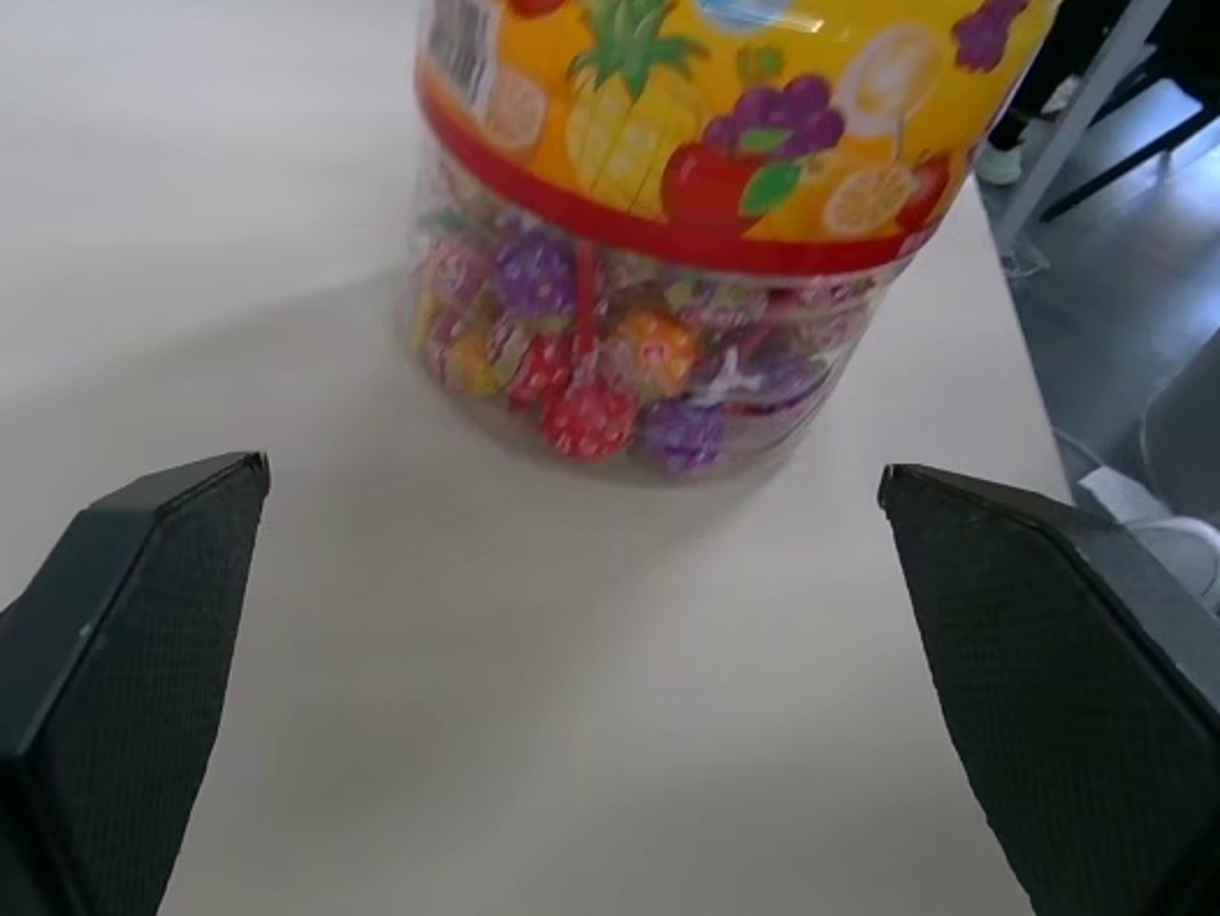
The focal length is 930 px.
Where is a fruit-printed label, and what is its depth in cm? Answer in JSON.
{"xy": [724, 68], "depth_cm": 14.9}
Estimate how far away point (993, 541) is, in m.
0.081
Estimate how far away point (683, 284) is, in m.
0.185
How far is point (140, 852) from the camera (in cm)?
7.0
